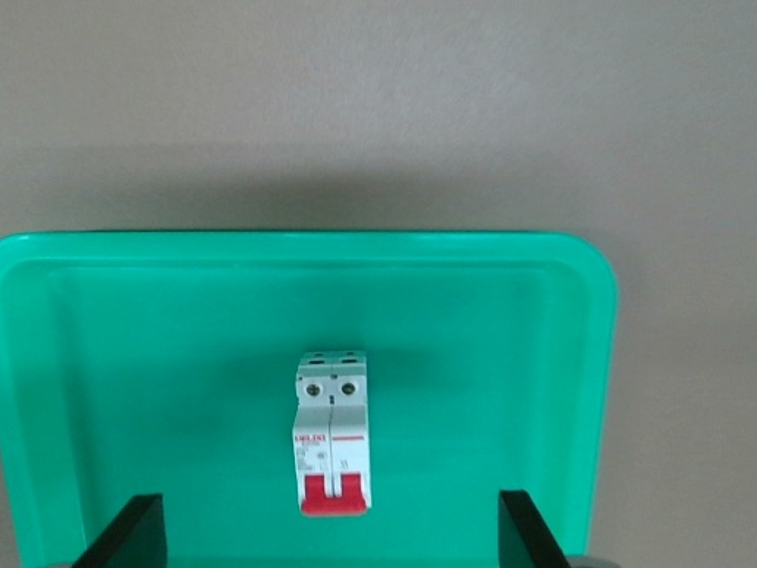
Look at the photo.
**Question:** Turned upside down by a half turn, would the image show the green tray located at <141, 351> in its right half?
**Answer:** Yes

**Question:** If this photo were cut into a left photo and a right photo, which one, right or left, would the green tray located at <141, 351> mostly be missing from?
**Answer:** Right

